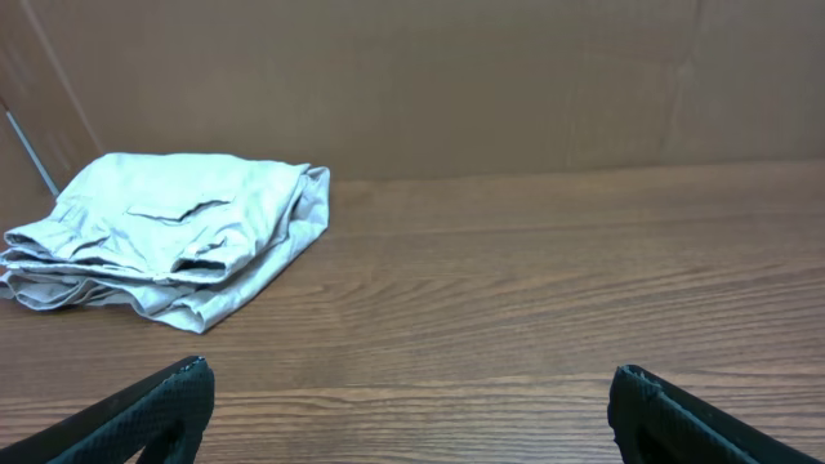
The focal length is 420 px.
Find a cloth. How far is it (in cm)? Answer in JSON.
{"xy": [173, 231], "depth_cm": 42.5}
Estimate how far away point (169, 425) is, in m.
0.080
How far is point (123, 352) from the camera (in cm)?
33.8
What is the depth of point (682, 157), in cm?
62.3
